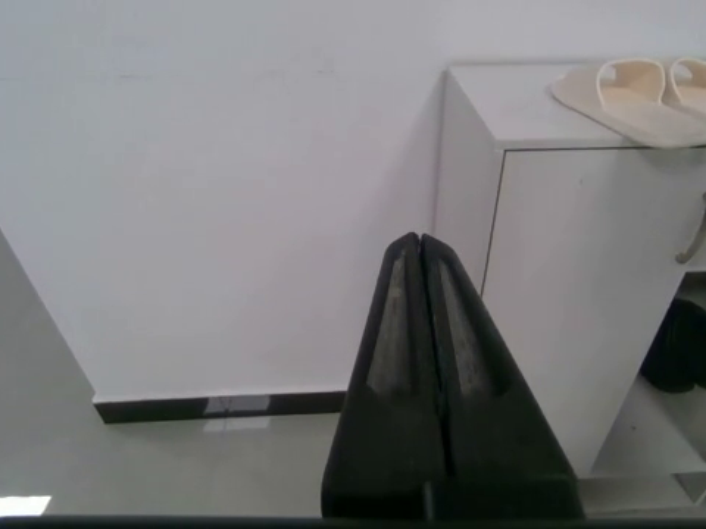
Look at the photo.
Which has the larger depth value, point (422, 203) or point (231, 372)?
point (231, 372)
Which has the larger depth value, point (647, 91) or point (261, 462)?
point (261, 462)
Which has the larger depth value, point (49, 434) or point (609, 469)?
point (49, 434)
